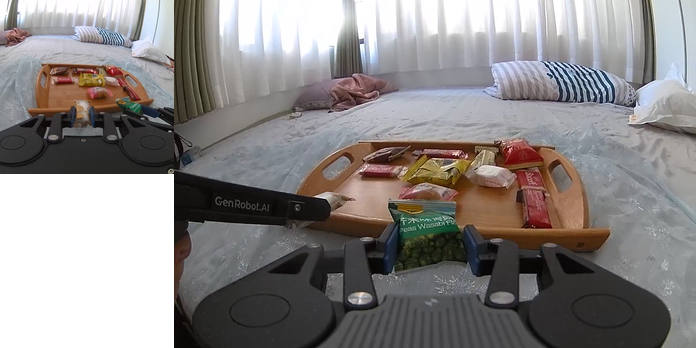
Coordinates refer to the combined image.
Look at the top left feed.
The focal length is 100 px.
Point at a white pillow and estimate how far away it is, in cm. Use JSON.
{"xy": [149, 51], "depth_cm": 89.5}
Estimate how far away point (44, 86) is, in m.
0.28
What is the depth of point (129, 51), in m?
1.11
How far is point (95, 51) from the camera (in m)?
0.82
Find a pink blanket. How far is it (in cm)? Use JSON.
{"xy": [15, 36], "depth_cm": 82.1}
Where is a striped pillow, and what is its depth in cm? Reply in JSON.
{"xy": [101, 35], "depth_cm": 120.9}
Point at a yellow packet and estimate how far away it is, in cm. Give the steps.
Position in the image: (91, 79)
Edges: (79, 79), (104, 80)
Size in pixels = sqrt((104 - 79)^2 + (80 - 79)^2) = 25 px
Real size ≈ 8.5 cm
Depth = focal length * real size / size in pixels = 100 * 8.5 / 25 = 34.0 cm
